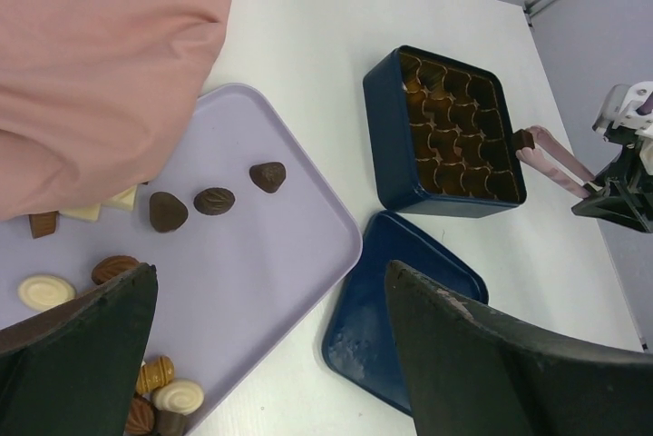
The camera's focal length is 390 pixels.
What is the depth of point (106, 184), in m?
0.277
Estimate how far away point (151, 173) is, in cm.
30.6
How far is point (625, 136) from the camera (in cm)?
34.3
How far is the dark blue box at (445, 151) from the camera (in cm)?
47.2
